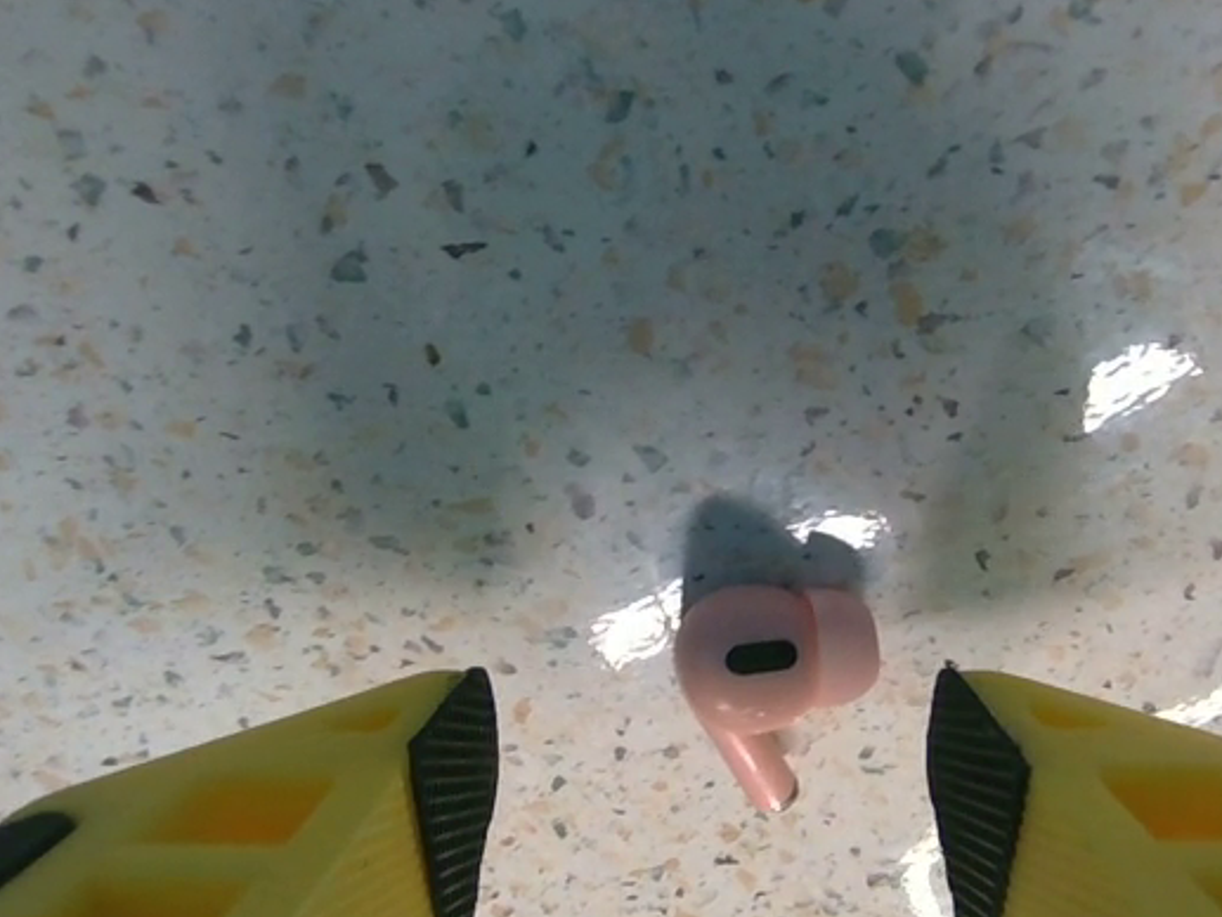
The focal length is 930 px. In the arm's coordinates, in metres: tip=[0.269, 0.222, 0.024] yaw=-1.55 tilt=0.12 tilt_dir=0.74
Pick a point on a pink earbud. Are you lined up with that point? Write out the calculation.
Pink earbud: pixel (771, 660)
Going straight down, the gripper lands at: (712, 718)
Error right in the image ≈ 0.006 m
Error up in the image ≈ 0.006 m
Image right, in the arm's axes = (cos(yaw), sin(yaw)) = (cos(-1.55), sin(-1.55)) = (0.021, -1.000)
Image up, in the arm's axes = (-sin(yaw), cos(yaw)) = (1.000, 0.021)
Move = error right · image right + error up · image up = 0.006 · (0.021, -1.000) + 0.006 · (1.000, 0.021) = (0.006, -0.006) m
Target = tip + move = (0.269, 0.222) + (0.006, -0.006) = (0.275, 0.216) m
Distance to move = √(0.006² + (-0.006)²) = 0.008 m
Lined up (within 0.02 m)? 0.008 < 0.02, so yes
